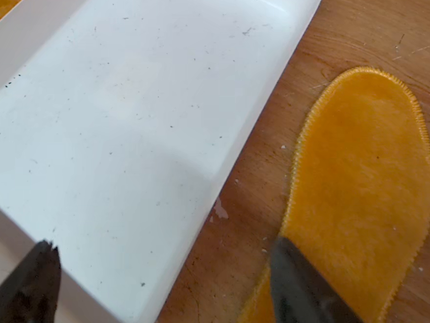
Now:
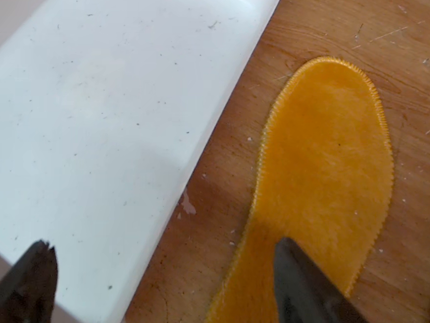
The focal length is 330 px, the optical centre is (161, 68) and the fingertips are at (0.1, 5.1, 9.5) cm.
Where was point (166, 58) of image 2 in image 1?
[200, 63]
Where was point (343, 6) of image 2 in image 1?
[383, 15]
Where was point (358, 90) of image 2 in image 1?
[398, 102]
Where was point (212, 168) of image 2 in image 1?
[245, 174]
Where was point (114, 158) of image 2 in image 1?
[148, 158]
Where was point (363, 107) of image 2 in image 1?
[403, 120]
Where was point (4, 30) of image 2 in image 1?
[43, 32]
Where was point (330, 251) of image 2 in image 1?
[366, 265]
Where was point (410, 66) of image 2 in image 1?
out of view
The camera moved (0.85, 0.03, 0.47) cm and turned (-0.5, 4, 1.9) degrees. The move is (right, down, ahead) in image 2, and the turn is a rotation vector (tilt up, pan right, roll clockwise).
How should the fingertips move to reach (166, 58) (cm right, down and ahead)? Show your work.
Same point in image 1: (200, 63)
Lens distortion: small, but non-square pixels can throw off triangulation
Estimated depth ~ 25.3 cm
Right of the camera = (x - centre x) * depth / focal length = (166 - 161) * 25.3 / 330 = 0.4 cm
Down from the camera = (y - centre y) * depth / focal length = (58 - 68) * 25.3 / 330 = -0.8 cm
Offset = (right, down, depth) - fingertips = (0.4, -0.8, 25.3) - (0.1, 5.1, 9.5) = (0.3, -5.9, 15.8) cm
Between the fingers? no
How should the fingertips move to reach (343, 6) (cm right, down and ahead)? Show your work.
Same point in image 1: (383, 15)
Lens distortion: small
Corrected for the turn = (383, 15) rotated by (0.5, -4, -1.9) degrees = (349, 8)
Disparity in x = 349 - 343 = 6 px, too small to triangulate
Estimated depth ~ 28.4 cm
Right of the camera ~ 15.7 cm
Down from the camera ~ -5.0 cm
Offset = (right, down, depth) - fingertips = (15.7, -5.0, 28.4) - (0.1, 5.1, 9.5) = (15.6, -10.1, 18.9) cm
Between the fingers? no
